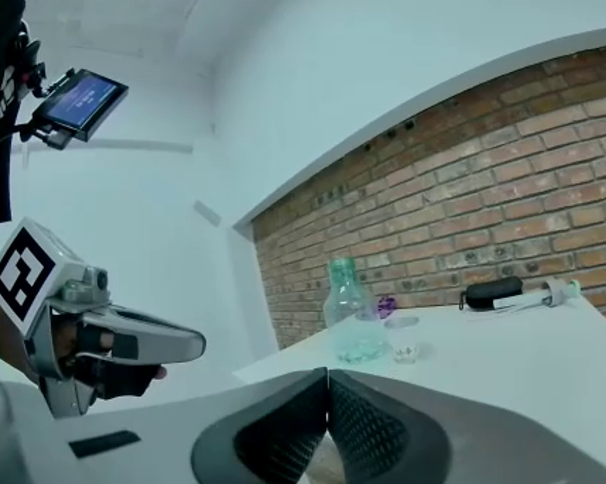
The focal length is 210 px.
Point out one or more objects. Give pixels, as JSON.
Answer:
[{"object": "pen", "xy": [527, 299]}]

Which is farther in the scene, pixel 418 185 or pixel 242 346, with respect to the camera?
pixel 242 346

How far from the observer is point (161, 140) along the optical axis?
141.3 centimetres

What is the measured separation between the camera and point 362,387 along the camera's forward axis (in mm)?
76

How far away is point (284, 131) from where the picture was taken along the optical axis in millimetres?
1014

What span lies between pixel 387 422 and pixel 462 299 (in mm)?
619

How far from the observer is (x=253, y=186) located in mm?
1247

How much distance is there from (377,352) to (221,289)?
133.3 centimetres

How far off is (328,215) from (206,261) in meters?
0.97

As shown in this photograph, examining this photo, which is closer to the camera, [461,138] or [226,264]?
[461,138]

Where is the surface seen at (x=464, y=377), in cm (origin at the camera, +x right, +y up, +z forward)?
(24.1, -20.1, 22.8)

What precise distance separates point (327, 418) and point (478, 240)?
0.71m

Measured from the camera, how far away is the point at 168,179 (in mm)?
1418

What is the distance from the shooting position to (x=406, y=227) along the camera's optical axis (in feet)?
2.40

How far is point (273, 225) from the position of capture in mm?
1370

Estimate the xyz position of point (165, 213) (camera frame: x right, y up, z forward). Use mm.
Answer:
(-947, 210, 1369)

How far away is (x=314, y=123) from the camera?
866 millimetres

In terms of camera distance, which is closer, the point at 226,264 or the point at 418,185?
the point at 418,185
